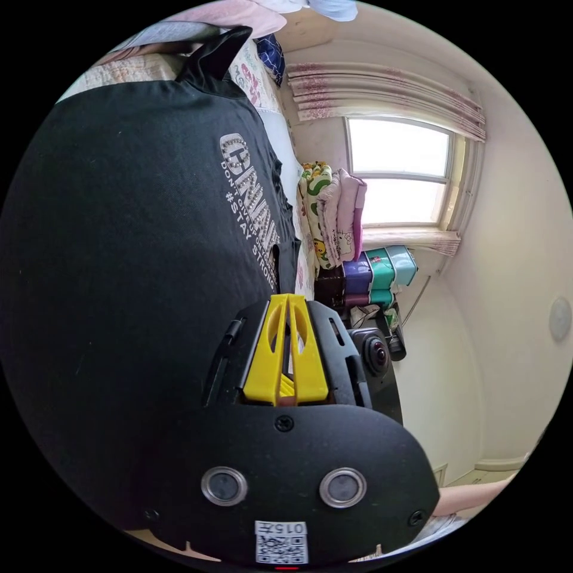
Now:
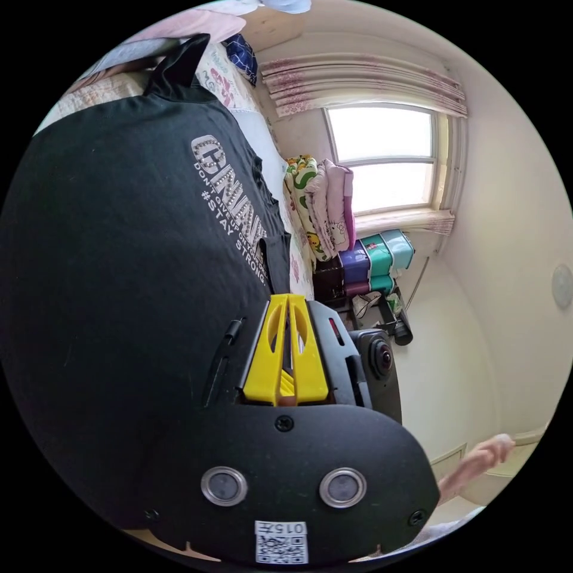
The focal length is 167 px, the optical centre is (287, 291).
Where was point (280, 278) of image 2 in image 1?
[287, 284]
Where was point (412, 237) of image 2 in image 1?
[416, 254]
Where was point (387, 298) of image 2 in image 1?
[384, 313]
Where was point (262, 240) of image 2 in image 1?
[276, 246]
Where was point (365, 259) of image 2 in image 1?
[368, 271]
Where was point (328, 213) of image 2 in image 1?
[337, 223]
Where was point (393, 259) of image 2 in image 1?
[395, 274]
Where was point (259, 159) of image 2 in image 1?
[280, 163]
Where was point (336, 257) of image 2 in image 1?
[340, 267]
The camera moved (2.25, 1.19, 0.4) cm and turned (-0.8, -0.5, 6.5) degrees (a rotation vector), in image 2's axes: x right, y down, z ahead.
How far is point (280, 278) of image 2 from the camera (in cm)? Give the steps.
In image 1: (287, 284)
Lens distortion: small
Corrected for the turn = (287, 284) rotated by (0.8, 0.5, -6.5) degrees = (288, 282)
Shift in x = 288 − 280 = 8 px, too small to triangulate
Depth ≈ 45.9 cm
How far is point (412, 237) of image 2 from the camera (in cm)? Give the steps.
In image 1: (416, 254)
Lens distortion: too large to triangulate
Depth ≈ 211.3 cm
